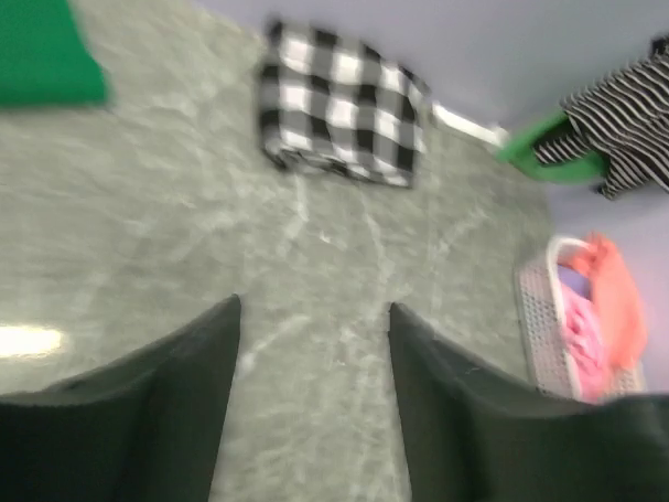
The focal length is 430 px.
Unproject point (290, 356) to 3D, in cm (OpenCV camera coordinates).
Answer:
(-5.0, 12.0, 48.8)

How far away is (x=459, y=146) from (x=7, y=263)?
0.709 meters

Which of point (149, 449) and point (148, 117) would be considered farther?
point (148, 117)

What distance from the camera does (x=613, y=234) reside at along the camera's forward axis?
86.1 centimetres

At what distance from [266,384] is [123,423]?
16.33 inches

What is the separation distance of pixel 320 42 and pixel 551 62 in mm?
390

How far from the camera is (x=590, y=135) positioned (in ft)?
1.962

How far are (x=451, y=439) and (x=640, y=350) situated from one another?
908 mm

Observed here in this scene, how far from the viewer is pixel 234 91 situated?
0.546m

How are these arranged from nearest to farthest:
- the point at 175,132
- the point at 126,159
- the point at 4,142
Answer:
the point at 4,142, the point at 126,159, the point at 175,132

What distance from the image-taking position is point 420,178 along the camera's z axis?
2.339 feet

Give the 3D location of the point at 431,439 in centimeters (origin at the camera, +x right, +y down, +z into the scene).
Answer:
(2.0, 3.8, 8.6)

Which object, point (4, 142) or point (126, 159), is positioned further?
point (126, 159)

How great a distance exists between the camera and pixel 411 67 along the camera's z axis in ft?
2.285

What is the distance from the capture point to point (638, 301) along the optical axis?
799mm

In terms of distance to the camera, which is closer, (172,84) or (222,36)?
(172,84)

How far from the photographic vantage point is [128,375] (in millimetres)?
81

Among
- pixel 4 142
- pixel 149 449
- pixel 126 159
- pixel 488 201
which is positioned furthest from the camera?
pixel 488 201

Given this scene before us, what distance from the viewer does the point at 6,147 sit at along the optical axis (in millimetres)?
384

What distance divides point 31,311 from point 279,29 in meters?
0.454

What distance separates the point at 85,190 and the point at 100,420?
0.418 m

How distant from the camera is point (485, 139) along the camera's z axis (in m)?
0.835

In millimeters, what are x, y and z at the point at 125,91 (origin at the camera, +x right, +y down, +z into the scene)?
(-226, -173, 464)
